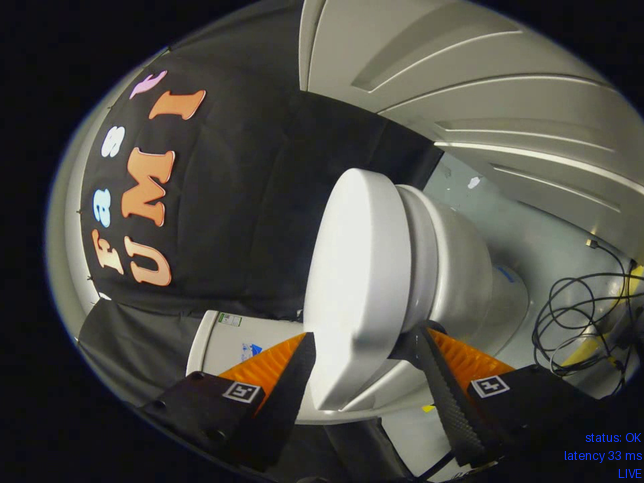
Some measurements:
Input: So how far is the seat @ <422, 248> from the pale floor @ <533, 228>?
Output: 43.5 cm
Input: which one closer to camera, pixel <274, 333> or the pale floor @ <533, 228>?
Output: the pale floor @ <533, 228>
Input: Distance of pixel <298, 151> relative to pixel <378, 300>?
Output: 97.5 cm
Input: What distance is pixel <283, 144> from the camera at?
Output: 91.0 cm
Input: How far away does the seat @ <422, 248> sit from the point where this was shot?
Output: 17.3 cm
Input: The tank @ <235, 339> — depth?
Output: 49.9 cm
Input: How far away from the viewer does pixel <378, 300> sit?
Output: 15.3 cm
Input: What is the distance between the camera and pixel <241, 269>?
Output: 126.4 cm
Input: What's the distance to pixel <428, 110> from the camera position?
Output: 20.7 cm
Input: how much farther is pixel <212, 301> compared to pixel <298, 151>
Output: 38.7 cm
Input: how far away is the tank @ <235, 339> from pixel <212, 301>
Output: 101.6 cm
